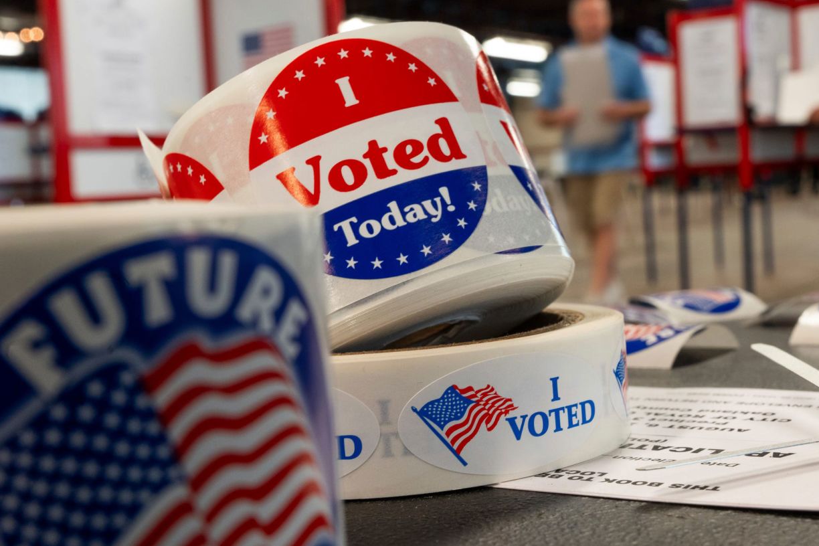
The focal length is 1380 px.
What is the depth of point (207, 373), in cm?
25.0
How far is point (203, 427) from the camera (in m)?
0.250
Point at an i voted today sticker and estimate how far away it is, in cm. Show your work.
Pixel: (371, 157)
Endpoints: (288, 64), (455, 250)
Apparent size = √((455 - 288)² + (250 - 64)²) = 250 px
Physical size ≈ 5.5 cm
Distance = focal length × physical size / apparent size = 1380 × 5.5 / 250 = 30.4 cm
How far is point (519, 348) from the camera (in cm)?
30.0
